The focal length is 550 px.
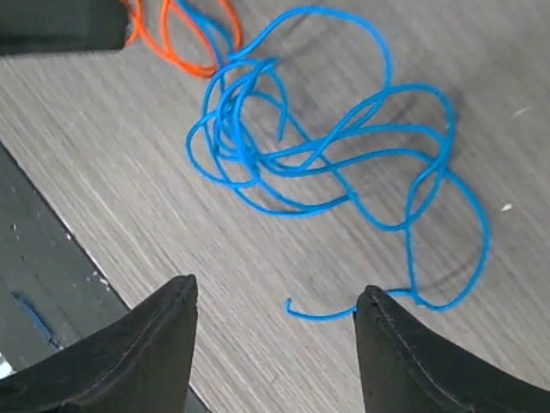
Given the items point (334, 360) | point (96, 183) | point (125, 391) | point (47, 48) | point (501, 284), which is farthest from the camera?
point (96, 183)

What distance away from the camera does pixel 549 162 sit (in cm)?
17.5

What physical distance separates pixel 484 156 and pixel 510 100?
0.064 feet

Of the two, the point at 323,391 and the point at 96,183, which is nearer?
the point at 323,391

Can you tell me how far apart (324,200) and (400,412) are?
126 millimetres

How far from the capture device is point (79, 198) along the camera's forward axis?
0.27m

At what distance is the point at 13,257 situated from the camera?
296 mm

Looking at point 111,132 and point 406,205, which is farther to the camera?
point 111,132

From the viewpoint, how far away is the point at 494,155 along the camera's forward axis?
18.2 centimetres

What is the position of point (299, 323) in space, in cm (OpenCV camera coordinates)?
(1.1, 5.0, 23.3)

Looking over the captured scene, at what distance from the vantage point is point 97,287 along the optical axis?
27.8 cm

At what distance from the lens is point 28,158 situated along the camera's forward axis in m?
0.27

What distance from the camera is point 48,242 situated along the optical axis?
28.3 cm

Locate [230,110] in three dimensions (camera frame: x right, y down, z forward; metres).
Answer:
(-0.016, -0.035, 0.204)

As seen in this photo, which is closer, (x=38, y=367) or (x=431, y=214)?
(x=38, y=367)

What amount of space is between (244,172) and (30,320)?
16.5cm

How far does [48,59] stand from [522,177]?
0.20 meters

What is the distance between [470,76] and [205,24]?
0.328ft

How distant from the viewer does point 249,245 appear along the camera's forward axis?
23.3 centimetres

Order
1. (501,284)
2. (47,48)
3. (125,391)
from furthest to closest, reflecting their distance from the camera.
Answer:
1. (501,284)
2. (47,48)
3. (125,391)

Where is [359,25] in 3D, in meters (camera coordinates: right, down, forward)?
(0.029, -0.061, 0.189)

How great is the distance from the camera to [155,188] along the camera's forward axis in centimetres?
24.5

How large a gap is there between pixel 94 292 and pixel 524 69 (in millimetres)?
219
